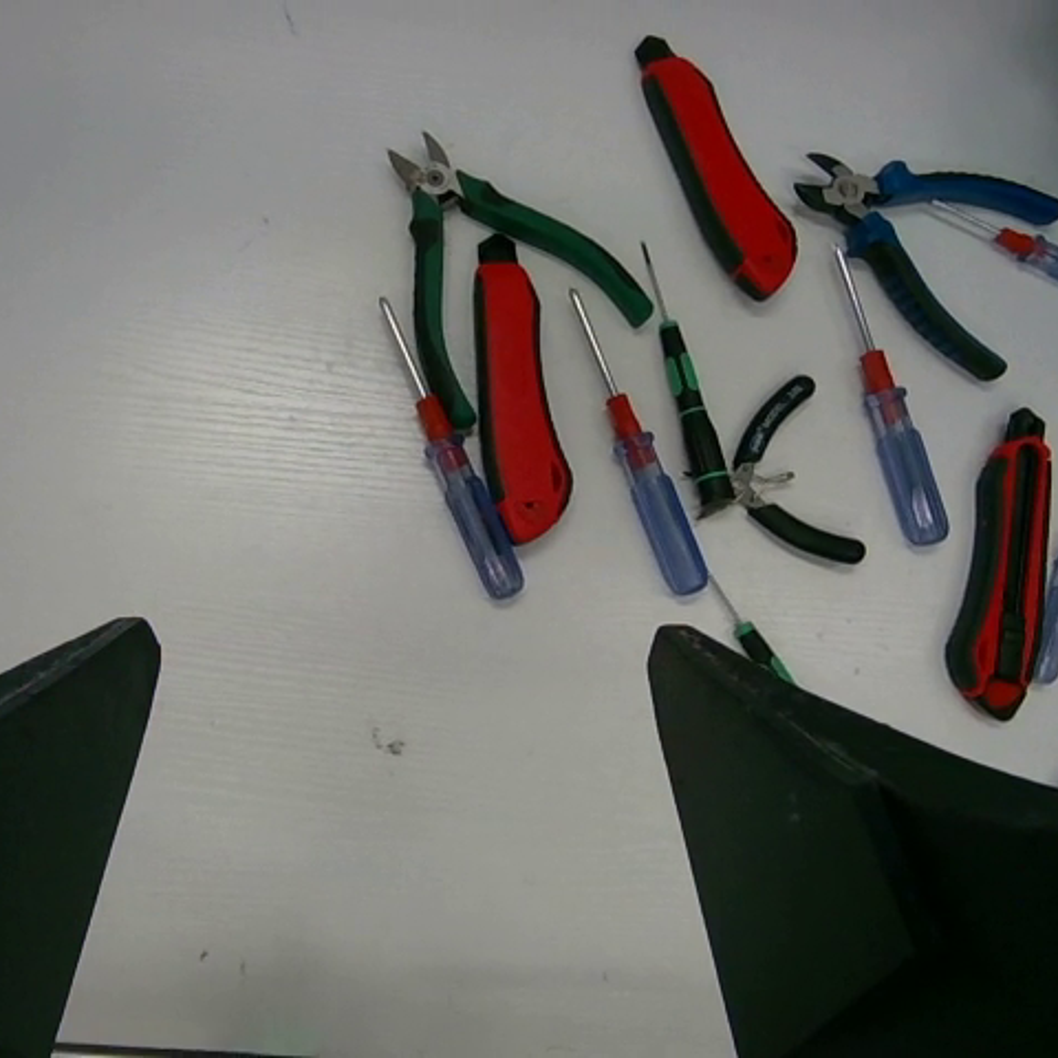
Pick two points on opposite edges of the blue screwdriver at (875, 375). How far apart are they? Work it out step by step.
True size ~ 16.3 cm
Endpoints: (833, 249), (931, 543)
Size in the image = sqrt((931 - 833)**2 + (543 - 249)**2) = 310 px
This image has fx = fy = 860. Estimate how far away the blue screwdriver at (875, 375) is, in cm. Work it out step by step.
Depth = focal length * true size / size in the image = 860 * 16.3 / 310 = 45.2 cm
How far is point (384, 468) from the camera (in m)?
0.415
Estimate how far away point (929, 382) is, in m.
0.449
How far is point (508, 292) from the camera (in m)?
0.419
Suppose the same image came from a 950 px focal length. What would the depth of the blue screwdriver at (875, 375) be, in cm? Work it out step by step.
Depth = focal length * true size / size in the image = 950 * 16.3 / 310 = 50.0 cm
